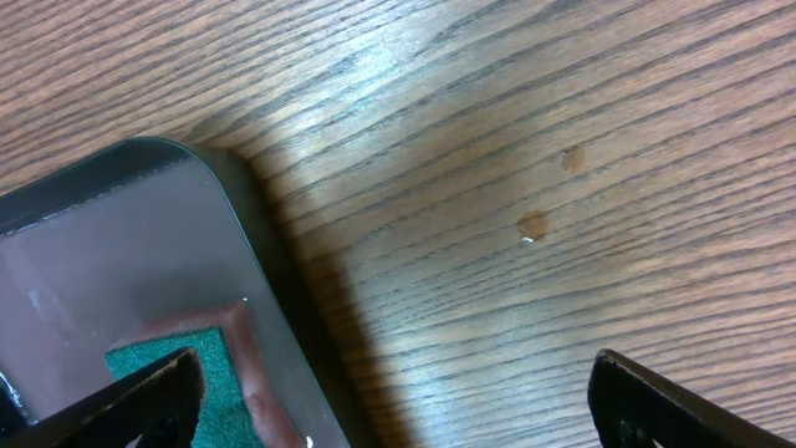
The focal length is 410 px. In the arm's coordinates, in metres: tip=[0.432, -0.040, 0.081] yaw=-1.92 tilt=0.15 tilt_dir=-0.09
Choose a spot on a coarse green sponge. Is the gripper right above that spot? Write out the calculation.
Coarse green sponge: pixel (225, 429)
Going straight down, the gripper lands at: (402, 248)
Error right in the picture ≈ -0.075 m
Error up in the picture ≈ -0.075 m
Picture right, in the arm's axes = (cos(yaw), sin(yaw)) = (cos(-1.92), sin(-1.92)) = (-0.342, -0.940)
Picture up, in the arm's axes = (-sin(yaw), cos(yaw)) = (0.940, -0.342)
Move = error right × picture right + error up × picture up = -0.075 × (-0.342, -0.940) + (-0.075) × (0.940, -0.342) = (-0.045, 0.096) m
Target = tip + move = (0.432, -0.040) + (-0.045, 0.096) = (0.387, 0.056) m
Length of the move = √((-0.045)² + 0.096²) = 0.106 m
Lined up (within 0.02 m)? 0.106 ≥ 0.02, so no
